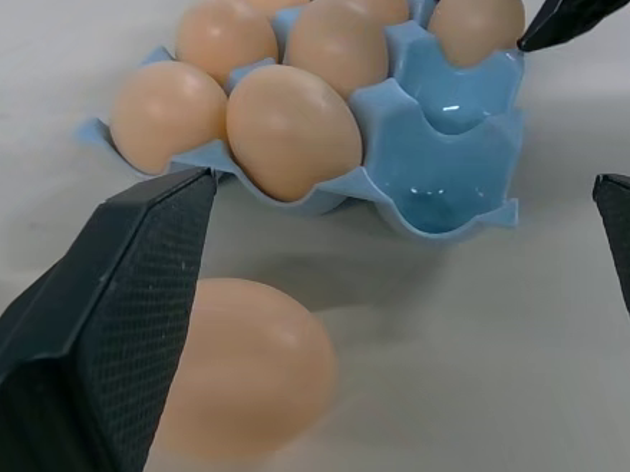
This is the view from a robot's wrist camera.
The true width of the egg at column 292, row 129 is 38 mm.
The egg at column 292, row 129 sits 168 mm from the camera.
